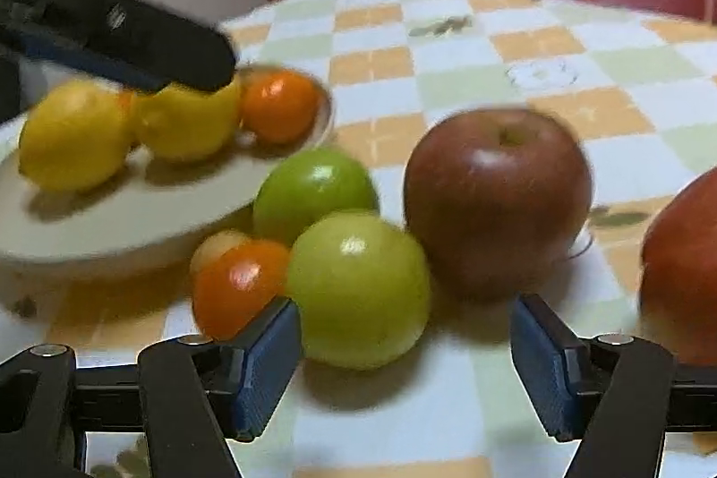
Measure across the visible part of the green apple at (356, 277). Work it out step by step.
Real size ≈ 4.8 cm
Opposite edges: (337, 213), (383, 365)
Apparent size = √((383 − 337)² + (365 − 213)²) = 159 px
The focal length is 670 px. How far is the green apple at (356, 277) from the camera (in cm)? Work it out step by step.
Distance from the camera = focal length × real size / apparent size = 670 × 4.8 / 159 = 20.2 cm
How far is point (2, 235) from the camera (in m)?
0.284
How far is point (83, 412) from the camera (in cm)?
8.3
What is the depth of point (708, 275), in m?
0.151
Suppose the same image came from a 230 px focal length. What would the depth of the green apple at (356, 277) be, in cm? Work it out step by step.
Distance from the camera = focal length × real size / apparent size = 230 × 4.8 / 159 = 6.9 cm
